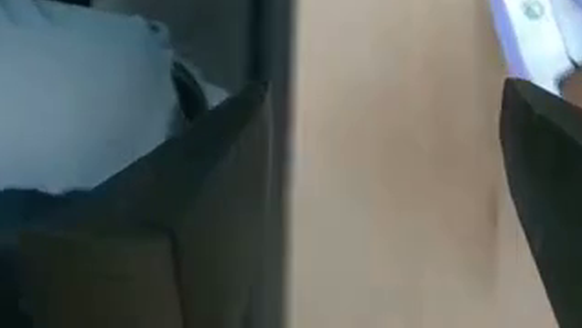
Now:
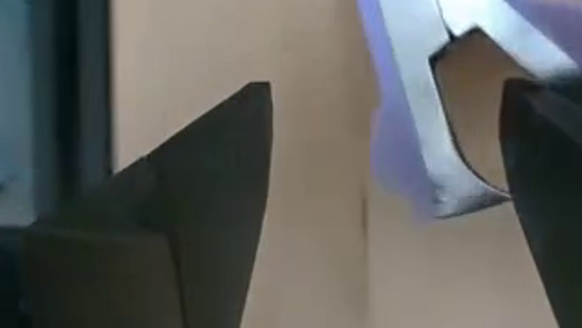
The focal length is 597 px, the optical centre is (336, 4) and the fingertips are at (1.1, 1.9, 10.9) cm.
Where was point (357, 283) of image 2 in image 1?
[486, 263]
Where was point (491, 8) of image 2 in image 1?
out of view
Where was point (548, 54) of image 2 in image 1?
out of view
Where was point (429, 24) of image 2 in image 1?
[556, 55]
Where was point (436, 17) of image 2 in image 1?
[562, 50]
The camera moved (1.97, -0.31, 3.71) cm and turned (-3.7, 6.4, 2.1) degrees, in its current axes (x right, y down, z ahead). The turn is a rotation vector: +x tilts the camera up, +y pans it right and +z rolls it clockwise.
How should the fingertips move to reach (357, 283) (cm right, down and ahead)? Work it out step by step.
Same point in image 1: (486, 263)
Lens distortion: small
Corrected for the turn = (486, 263) rotated by (3.7, -6.4, -2.1) degrees = (422, 209)
Disparity in y = 209 - 283 = -74 px
Pixels from centre = 209 - 4 = 205 px
Depth = (focal length * move down - pixels from centre * move ahead) / disparity = (597 * (-0.31) - 205 * 3.71) / (-74) = (-185.07 - 760.55) / (-74) = -945.62 / (-74) = 12.8 cm
Right of the camera = (x - centre x) * depth / focal length = (357 - 336) * 12.8 / 597 = 0.5 cm
Down from the camera = (y - centre y) * depth / focal length = (283 - 4) * 12.8 / 597 = 6.0 cm
Offset = (right, down, depth) - fingertips = (0.5, 6.0, 12.8) - (1.1, 1.9, 10.9) = (-0.6, 4.1, 1.9) cm
If I closed now, would that point be between the fingertips? no
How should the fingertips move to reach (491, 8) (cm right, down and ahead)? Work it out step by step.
Same point in image 1: out of view, so can't triangulate
Depth ~ 11.1 cm
Right of the camera = (x - centre x) * depth / focal length = (491 - 336) * 11.1 / 597 = 2.9 cm
Down from the camera = (y - centre y) * depth / focal length = (8 - 4) * 11.1 / 597 = 0.1 cm
Offset = (right, down, depth) - fingertips = (2.9, 0.1, 11.1) - (1.1, 1.9, 10.9) = (1.8, -1.8, 0.2) cm
If I closed now, would that point be between the fingertips? maybe
